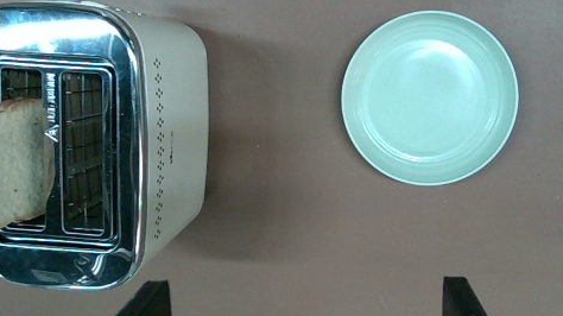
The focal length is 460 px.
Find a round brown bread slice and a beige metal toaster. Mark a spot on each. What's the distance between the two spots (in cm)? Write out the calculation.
Round brown bread slice: pixel (2, 166), depth ≈ 36.7 cm
Beige metal toaster: pixel (169, 140), depth ≈ 42.8 cm
Offset across the image ≈ 11.4 cm
Depth offset = 42.8 - 36.7 = 6.1 cm
Distance = √(offset across the image² + depth offset²) = √(11.4² + 6.1²) = 12.9 cm
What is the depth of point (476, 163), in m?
0.532
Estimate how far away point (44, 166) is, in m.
0.389
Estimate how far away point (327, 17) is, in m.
0.537
